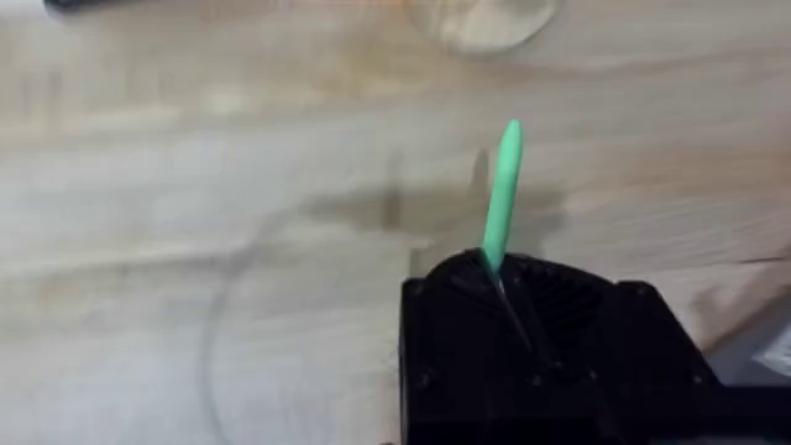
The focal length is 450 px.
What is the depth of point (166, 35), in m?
0.317
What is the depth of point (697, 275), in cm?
29.6
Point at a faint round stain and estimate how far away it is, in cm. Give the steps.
Position in the image: (488, 19)
Edges: (419, 27), (543, 27)
Span in pixels = 543 - 419 = 124 px
Actual span ≈ 8.2 cm
Depth = focal length · actual span / span in pixels = 450 · 8.2 / 124 = 29.8 cm
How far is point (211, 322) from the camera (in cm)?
30.8
